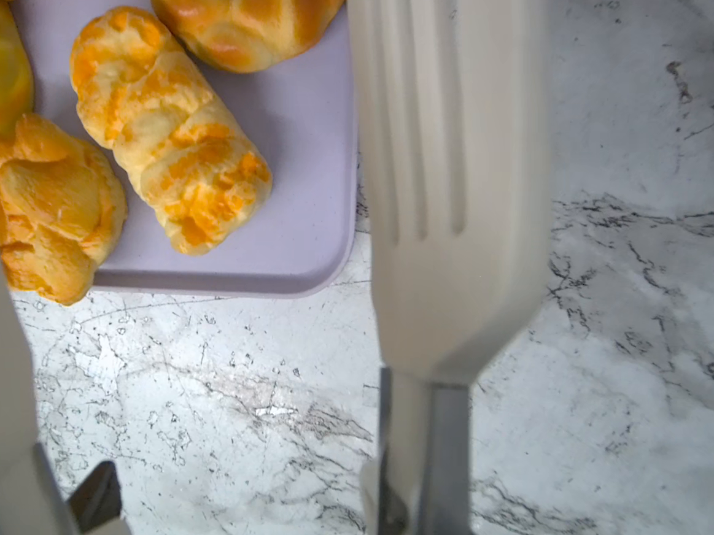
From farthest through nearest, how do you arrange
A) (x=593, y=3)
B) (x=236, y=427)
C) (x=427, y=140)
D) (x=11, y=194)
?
(x=236, y=427) → (x=593, y=3) → (x=11, y=194) → (x=427, y=140)

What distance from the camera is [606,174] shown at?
230 millimetres

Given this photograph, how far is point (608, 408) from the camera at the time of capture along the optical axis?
0.823ft

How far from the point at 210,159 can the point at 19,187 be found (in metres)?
0.093

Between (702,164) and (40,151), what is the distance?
312 mm

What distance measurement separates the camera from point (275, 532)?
255 mm

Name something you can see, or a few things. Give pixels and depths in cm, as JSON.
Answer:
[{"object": "knotted bun", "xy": [50, 202], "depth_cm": 16.5}, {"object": "braided roll", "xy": [172, 132], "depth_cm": 17.0}]

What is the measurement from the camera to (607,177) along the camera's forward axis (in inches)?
9.08

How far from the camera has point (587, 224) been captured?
23.4 cm

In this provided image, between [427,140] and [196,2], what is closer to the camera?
[427,140]

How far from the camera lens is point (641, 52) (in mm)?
222

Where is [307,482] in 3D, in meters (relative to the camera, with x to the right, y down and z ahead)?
(-0.032, 0.120, 0.250)

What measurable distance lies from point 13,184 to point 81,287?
0.056m

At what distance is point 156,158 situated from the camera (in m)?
0.173

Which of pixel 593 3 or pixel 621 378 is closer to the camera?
pixel 593 3

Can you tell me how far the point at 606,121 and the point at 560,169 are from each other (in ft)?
0.090

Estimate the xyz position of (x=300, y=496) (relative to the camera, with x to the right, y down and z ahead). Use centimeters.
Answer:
(-3.6, 12.9, 25.2)

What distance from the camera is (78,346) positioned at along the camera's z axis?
8.98 inches
